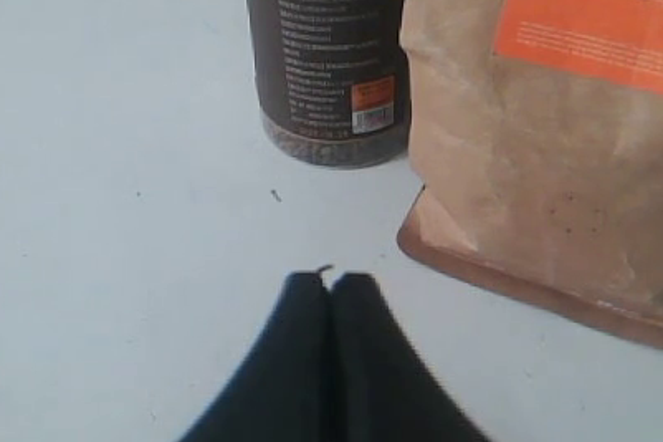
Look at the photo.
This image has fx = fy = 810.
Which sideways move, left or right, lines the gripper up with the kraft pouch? Right.
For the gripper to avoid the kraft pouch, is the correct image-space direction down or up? Down.
